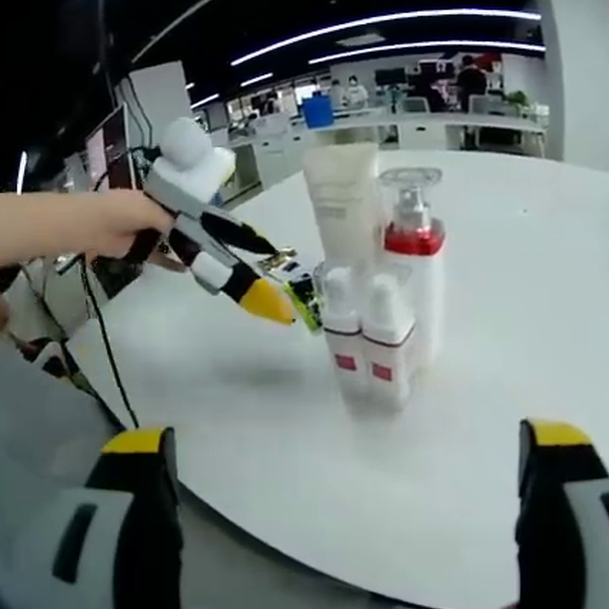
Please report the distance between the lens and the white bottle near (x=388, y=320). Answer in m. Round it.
0.17 m.
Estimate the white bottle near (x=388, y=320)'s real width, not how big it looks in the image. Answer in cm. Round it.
3 cm.
